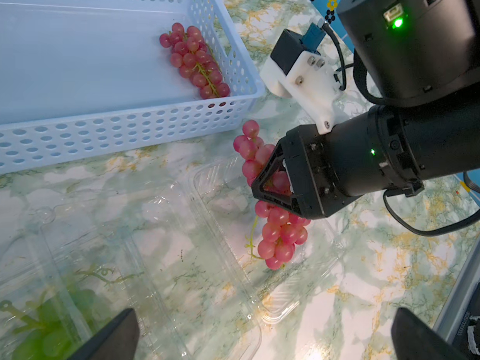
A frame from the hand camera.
- Is the blue basket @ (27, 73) higher or lower than the gripper's aim point in the wrist camera, and by what distance, in millimeters?
- Up 48 mm.
- Is the container @ (223, 196) on the gripper's right or left side?
- Left.
- how far do the fingers have to go forward to get to the container @ (223, 196)
Give it in millimeters.
- Approx. 232 mm.
- Do we move right or left to line up with the blue basket?
- Left.
